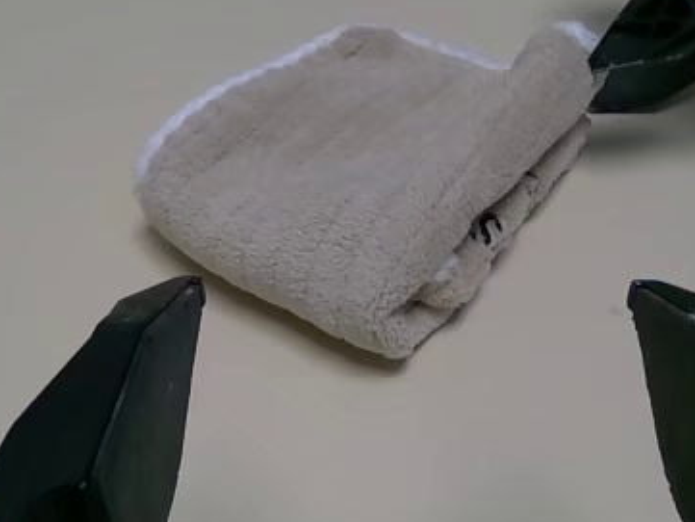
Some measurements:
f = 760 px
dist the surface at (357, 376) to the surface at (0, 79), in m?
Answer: about 0.296m
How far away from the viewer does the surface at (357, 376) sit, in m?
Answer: about 0.246m
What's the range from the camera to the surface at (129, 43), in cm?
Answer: about 44.2cm
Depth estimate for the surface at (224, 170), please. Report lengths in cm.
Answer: about 27.4cm
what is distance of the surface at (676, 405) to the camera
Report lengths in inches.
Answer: about 4.1in
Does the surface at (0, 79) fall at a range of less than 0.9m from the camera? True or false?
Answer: true
